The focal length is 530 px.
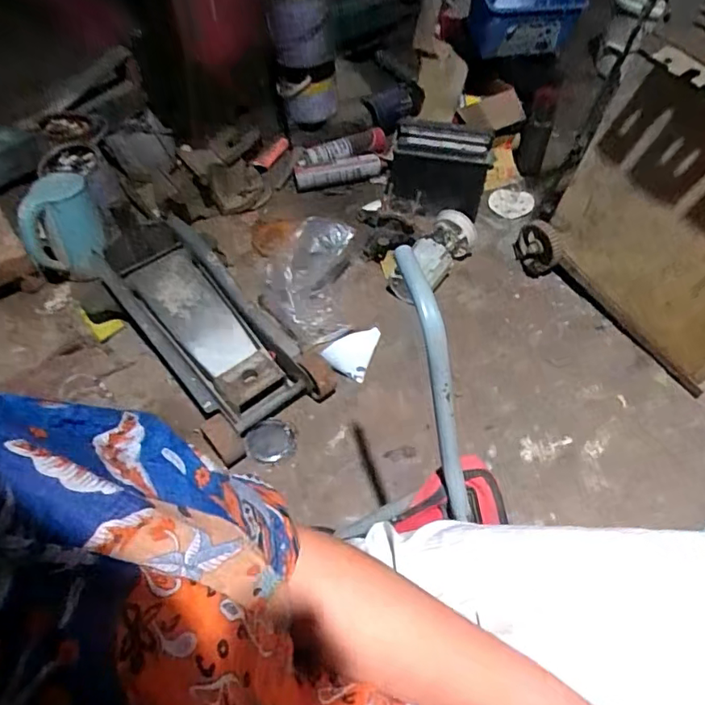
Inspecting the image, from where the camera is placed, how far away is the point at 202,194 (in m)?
1.386

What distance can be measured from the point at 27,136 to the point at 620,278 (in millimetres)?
1472

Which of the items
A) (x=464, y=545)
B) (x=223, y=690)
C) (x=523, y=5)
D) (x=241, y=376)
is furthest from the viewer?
(x=523, y=5)

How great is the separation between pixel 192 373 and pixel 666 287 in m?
0.939

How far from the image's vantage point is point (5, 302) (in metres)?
1.220

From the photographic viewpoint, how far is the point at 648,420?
1.020m

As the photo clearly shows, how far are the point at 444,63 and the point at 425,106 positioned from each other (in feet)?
0.526

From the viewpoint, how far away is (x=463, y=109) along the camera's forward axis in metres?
1.403

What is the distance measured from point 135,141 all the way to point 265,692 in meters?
1.503

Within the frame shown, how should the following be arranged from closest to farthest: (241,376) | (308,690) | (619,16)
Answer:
1. (308,690)
2. (241,376)
3. (619,16)

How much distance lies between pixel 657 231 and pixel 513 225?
39.2 centimetres

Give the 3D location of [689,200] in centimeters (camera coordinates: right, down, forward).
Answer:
(58.4, -26.4, 92.1)

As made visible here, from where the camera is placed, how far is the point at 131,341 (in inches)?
47.04

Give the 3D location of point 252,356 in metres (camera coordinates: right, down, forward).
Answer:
(-0.195, 0.007, 1.040)

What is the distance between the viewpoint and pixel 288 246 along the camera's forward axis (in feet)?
3.866

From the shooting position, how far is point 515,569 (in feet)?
1.277

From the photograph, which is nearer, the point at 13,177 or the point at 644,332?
the point at 644,332

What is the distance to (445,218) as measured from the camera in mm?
1244

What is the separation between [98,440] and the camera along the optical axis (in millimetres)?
290

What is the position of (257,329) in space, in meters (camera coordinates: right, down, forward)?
(-0.192, -0.047, 1.076)

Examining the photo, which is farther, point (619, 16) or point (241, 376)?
point (619, 16)

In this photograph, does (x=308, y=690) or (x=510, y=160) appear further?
(x=510, y=160)

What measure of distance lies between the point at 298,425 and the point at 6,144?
110.8cm
